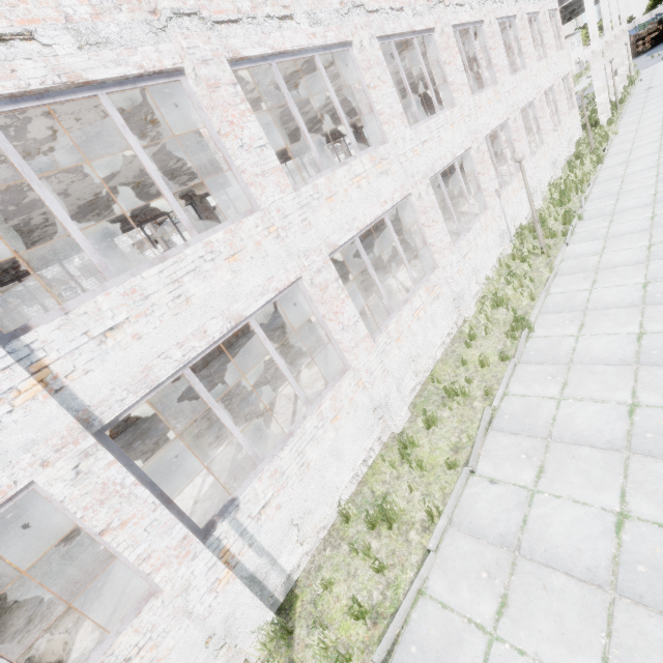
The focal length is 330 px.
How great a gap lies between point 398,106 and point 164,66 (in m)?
5.52

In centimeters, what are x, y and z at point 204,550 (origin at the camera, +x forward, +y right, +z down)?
(449, -172, 297)

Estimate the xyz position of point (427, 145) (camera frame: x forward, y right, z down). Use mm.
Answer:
(9242, 2672, -5184)

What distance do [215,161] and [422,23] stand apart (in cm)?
778

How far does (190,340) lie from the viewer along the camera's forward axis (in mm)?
4703

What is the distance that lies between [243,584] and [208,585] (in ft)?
1.85

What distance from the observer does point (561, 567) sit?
4.12 metres

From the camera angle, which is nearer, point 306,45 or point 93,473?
point 93,473

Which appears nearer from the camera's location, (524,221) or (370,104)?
(370,104)

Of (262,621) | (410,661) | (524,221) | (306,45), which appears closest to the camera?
(410,661)

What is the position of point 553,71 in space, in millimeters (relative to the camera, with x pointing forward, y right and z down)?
(18594, 12464, -14555)

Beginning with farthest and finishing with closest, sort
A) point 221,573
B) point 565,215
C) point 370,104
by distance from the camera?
point 565,215
point 370,104
point 221,573

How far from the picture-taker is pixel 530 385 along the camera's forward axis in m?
6.74

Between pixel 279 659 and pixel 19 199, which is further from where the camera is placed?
pixel 19 199

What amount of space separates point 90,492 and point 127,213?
39.2 ft

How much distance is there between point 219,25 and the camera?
526 cm

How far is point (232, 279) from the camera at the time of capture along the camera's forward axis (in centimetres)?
518

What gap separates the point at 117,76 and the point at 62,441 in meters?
4.54

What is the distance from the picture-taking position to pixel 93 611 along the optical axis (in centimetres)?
560

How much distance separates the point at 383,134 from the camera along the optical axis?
26.7 feet

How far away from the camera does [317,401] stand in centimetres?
632

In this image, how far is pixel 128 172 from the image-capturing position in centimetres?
861

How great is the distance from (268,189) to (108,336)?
3271 mm
